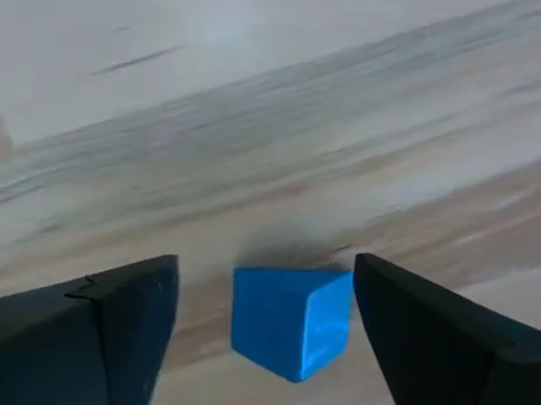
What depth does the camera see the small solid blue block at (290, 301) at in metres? Approximately 0.117 m.
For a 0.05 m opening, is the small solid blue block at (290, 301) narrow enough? Yes.
